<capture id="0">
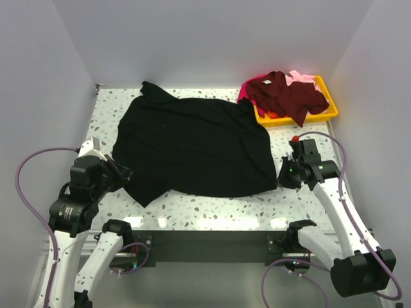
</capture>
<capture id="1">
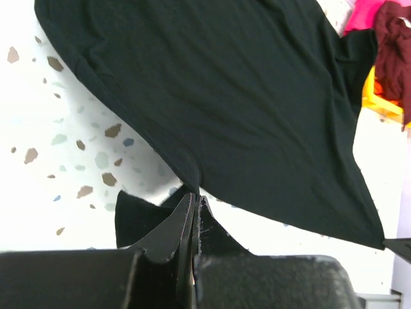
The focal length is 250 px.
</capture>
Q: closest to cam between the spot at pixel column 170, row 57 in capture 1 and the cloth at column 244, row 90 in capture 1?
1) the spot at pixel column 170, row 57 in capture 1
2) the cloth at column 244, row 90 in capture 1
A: 1) the spot at pixel column 170, row 57 in capture 1
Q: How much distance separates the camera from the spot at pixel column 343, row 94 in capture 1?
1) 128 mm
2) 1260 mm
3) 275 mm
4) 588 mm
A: 4) 588 mm
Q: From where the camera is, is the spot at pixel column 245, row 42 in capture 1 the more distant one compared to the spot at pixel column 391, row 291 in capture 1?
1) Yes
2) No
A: 2) No
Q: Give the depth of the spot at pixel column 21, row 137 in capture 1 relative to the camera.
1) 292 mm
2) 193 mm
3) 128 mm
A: 1) 292 mm
